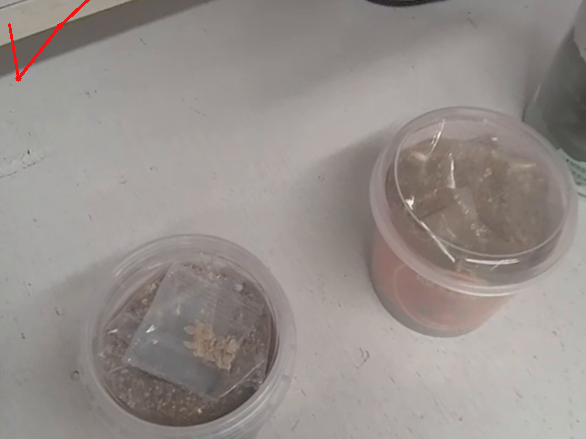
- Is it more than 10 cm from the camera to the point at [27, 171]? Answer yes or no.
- yes
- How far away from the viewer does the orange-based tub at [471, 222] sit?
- 21.9 cm
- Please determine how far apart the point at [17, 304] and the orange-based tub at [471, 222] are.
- 19.2 cm
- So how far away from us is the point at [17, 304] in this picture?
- 25.1 cm
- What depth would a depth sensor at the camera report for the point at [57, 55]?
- 32.8 cm
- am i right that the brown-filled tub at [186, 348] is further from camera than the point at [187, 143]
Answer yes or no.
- no
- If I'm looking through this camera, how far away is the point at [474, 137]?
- 24.0 cm
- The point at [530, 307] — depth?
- 27.3 cm
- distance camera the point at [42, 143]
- 29.6 cm
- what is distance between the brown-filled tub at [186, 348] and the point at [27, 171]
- 15.2 cm
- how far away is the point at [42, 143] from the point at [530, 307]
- 24.9 cm
